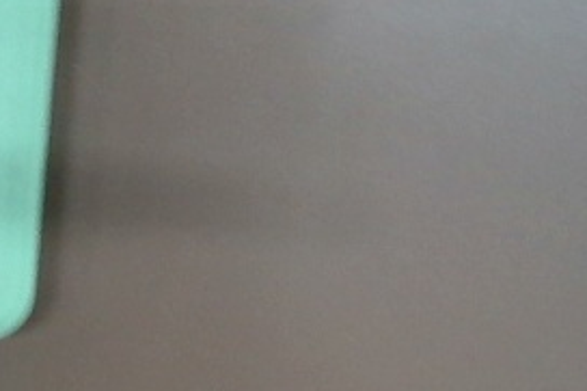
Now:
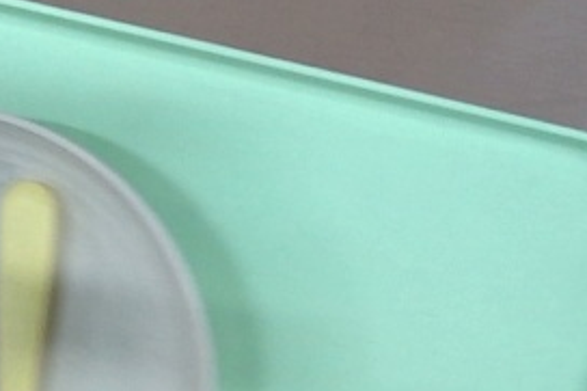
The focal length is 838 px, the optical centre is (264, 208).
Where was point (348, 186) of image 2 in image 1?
out of view
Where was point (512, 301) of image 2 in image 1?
out of view
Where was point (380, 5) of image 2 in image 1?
out of view
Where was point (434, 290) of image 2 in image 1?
out of view
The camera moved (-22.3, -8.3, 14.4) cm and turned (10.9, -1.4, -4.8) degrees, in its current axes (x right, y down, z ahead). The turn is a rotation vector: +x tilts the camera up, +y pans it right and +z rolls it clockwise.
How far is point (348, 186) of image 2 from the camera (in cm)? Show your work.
Match in image 1: out of view, so can't triangulate
Depth ≈ 30.8 cm
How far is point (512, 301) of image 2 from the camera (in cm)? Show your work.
Match in image 1: out of view, so can't triangulate
Depth ≈ 30.7 cm
